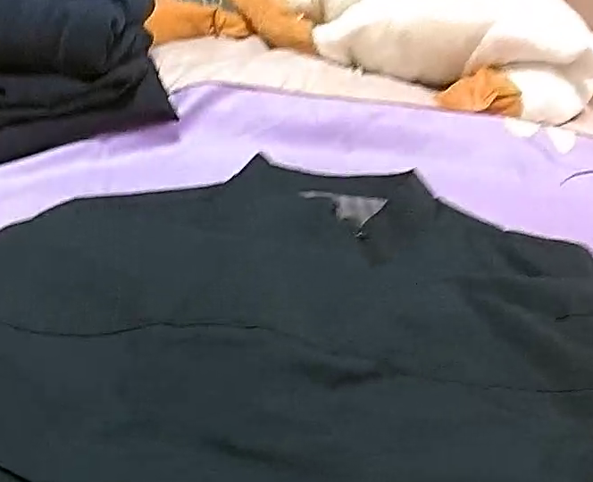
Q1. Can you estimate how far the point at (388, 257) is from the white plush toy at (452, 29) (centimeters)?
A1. 43.5 cm

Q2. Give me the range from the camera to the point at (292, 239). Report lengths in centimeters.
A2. 39.1 cm

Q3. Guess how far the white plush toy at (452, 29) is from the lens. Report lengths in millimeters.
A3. 682 mm

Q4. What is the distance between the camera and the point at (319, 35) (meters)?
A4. 0.708 m

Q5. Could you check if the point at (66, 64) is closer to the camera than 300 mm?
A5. no

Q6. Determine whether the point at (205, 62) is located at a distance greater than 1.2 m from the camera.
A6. no

